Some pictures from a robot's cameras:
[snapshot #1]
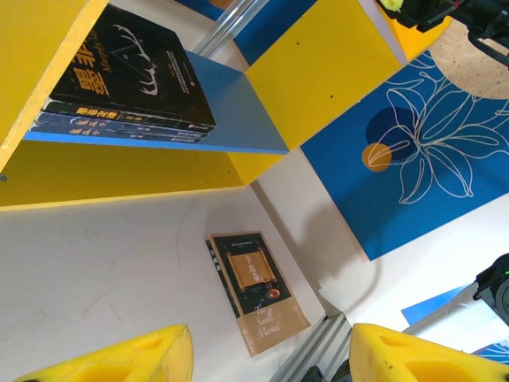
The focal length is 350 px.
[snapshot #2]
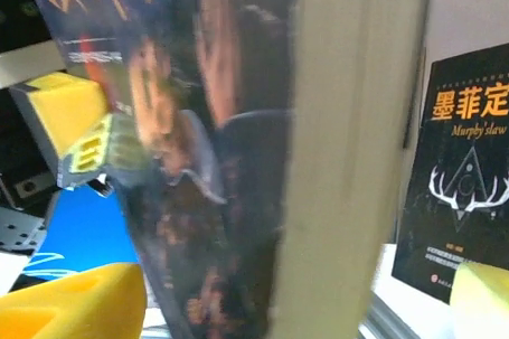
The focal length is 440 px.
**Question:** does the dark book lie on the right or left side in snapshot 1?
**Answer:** left

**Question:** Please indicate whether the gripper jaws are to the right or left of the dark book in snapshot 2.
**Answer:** left

